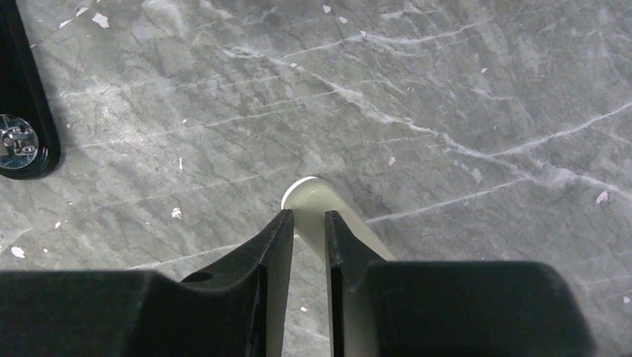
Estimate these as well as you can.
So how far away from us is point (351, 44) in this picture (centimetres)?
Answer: I'd estimate 18.2 centimetres.
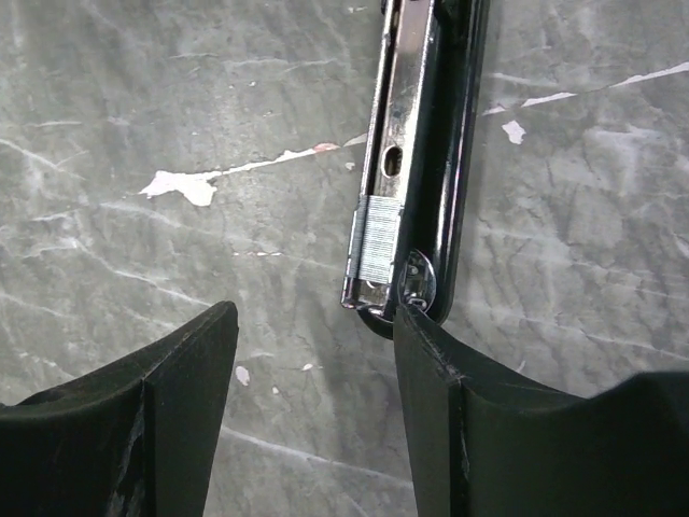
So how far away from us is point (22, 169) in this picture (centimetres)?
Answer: I'd estimate 21.0 centimetres.
